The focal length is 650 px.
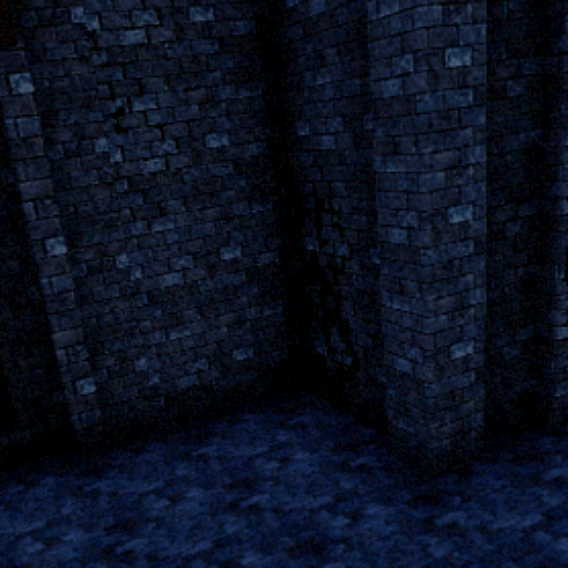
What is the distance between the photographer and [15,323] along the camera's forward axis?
27.2ft

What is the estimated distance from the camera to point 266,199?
965 centimetres

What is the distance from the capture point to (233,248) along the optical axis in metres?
9.51

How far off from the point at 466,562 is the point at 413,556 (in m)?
0.47

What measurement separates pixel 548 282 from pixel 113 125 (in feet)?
18.5

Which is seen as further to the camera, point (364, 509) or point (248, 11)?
point (248, 11)

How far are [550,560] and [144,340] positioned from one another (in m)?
5.59

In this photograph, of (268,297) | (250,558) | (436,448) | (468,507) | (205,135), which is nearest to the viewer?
(250,558)

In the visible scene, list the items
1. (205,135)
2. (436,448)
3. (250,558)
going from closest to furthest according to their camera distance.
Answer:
1. (250,558)
2. (436,448)
3. (205,135)

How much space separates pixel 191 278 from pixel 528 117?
15.0 ft

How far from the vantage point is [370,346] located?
866 centimetres

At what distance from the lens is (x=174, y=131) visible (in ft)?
28.9

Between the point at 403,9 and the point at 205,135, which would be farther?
the point at 205,135

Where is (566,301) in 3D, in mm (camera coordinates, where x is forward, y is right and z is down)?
(8145, 3273, 257)

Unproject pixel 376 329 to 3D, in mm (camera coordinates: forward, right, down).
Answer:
(8468, 1138, 623)

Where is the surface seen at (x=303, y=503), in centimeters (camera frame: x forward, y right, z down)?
(721, 20, 249)

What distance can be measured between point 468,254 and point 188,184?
3838mm

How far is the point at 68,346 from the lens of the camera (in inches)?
332

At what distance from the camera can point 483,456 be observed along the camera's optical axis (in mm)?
7927

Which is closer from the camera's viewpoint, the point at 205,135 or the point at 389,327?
the point at 389,327

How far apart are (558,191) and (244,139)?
13.2 feet

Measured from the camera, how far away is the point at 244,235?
31.4 ft

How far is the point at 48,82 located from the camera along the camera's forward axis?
7.92 m
